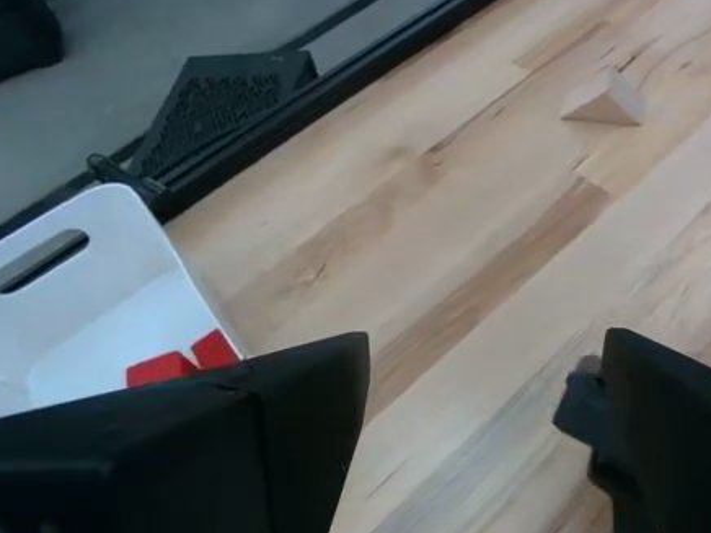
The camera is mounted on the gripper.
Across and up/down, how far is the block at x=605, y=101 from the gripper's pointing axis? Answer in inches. Go 4.3 in to the right and 1.4 in up.
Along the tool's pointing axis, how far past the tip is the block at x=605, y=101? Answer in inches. Around 11.6 in to go.
